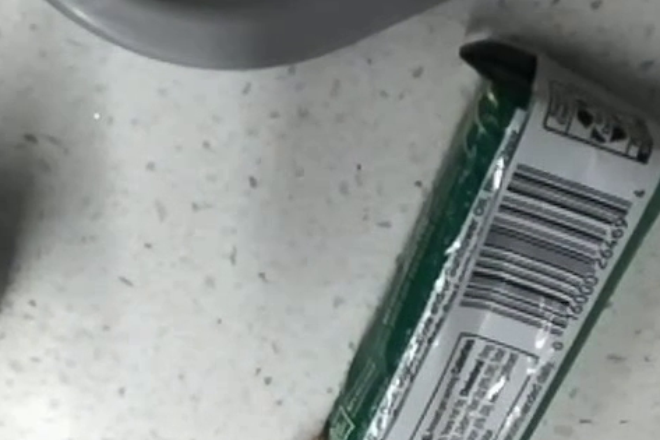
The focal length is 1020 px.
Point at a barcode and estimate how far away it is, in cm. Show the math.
Position in the image: (556, 235)
Edges: (520, 321), (573, 181)
Size in pixels = √((573 − 520)² + (321 − 181)²) = 150 px
True size ≈ 3.1 cm
Distance from the camera = focal length × true size / size in pixels = 1020 × 3.1 / 150 = 21.1 cm
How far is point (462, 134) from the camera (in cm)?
21.5
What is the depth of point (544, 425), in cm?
25.7
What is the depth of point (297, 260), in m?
0.242
